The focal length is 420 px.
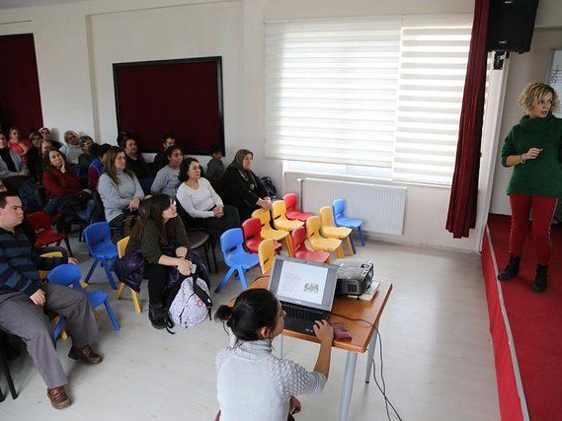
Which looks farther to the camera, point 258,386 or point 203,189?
point 203,189

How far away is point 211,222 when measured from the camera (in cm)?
463

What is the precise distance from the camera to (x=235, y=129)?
20.8 feet

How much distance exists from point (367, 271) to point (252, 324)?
1.08 m

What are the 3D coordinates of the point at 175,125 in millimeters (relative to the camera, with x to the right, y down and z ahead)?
(-1689, -1359, 6804)

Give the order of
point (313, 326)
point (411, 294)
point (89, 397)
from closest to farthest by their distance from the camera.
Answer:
point (313, 326), point (89, 397), point (411, 294)

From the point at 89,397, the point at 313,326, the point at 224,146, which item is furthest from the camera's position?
the point at 224,146

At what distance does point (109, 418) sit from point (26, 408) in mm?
549

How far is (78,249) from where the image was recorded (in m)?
5.19

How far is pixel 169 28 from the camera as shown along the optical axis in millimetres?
6421

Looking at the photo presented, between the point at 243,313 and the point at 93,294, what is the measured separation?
2132 mm

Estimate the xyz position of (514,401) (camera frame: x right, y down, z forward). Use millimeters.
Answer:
(1204, 989, 2169)

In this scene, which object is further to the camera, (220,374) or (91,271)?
(91,271)

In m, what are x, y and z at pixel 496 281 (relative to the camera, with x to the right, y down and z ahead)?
(1.73, 0.57, 3.38)

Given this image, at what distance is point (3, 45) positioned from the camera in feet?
25.7

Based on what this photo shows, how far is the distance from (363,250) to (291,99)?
2242 millimetres

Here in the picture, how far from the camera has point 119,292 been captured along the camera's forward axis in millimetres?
3884

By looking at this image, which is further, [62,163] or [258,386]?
[62,163]

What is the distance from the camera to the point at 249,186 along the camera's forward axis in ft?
16.8

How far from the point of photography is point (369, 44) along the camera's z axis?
202 inches

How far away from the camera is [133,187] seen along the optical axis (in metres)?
4.85

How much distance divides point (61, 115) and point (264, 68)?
408 cm

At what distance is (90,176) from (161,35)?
8.10 ft
